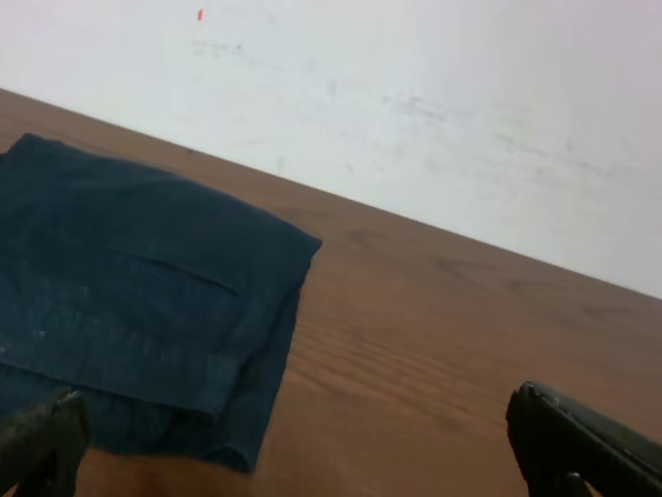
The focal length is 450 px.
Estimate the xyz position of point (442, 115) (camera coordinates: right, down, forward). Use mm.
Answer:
(131, -159, 544)

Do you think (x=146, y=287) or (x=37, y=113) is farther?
(x=37, y=113)

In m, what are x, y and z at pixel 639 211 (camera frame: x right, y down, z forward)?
(0.395, -0.047, 0.600)

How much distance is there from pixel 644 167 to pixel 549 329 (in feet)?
0.822

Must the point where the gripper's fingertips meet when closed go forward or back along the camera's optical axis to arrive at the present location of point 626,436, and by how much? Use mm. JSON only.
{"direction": "back", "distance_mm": 20}

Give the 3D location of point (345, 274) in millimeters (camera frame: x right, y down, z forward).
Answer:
(13, 25, 448)

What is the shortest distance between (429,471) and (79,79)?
568mm

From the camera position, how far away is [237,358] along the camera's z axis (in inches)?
10.90

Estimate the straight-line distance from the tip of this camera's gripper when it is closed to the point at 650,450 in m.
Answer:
0.061

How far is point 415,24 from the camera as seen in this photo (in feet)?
1.626

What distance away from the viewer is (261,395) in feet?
0.942

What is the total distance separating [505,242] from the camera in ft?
2.059

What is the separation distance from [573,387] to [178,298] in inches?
14.06

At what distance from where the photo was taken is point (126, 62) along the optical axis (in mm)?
520

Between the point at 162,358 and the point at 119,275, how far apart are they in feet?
0.217

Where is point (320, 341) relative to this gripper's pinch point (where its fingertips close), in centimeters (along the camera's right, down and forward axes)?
(-0.1, 4.0, 26.2)

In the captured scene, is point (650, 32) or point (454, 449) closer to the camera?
point (454, 449)

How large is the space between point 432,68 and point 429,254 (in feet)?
0.702

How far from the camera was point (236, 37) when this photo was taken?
1.650 feet

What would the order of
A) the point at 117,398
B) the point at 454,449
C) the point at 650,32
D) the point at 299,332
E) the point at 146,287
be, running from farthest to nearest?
the point at 650,32 → the point at 299,332 → the point at 454,449 → the point at 146,287 → the point at 117,398

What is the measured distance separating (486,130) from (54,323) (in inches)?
19.59

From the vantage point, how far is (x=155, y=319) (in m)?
0.272

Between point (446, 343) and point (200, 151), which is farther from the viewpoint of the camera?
point (200, 151)

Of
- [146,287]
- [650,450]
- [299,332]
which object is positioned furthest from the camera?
[299,332]

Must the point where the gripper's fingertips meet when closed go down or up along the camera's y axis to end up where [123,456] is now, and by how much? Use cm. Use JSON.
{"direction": "down", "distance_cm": 7.7}

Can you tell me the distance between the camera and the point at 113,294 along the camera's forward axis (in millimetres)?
270

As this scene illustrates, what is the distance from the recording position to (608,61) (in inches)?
20.15
